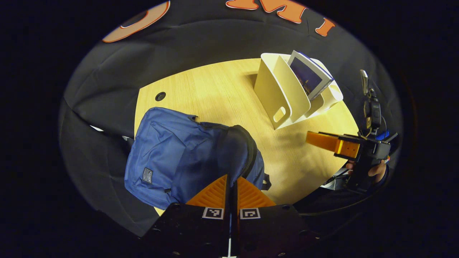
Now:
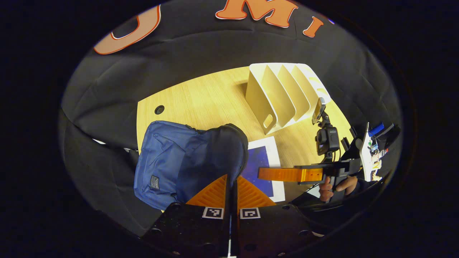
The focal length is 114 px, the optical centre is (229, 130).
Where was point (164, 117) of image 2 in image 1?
[164, 104]
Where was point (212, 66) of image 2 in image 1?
[219, 55]
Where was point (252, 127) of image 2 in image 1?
[260, 120]
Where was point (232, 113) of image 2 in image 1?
[238, 104]
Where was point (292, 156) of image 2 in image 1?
[301, 154]
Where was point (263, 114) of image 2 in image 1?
[274, 107]
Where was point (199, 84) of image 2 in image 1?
[205, 72]
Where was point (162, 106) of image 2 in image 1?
[163, 93]
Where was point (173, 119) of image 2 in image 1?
[174, 106]
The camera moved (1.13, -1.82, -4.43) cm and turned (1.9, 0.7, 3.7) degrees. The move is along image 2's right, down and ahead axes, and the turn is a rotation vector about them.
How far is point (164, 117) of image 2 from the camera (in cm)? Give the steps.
In image 1: (164, 104)
Lens distortion: too large to triangulate
Depth by eye ≈ 39.9 cm
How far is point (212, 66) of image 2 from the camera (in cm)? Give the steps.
In image 1: (219, 55)
Lens distortion: too large to triangulate
Depth by eye ≈ 48.7 cm
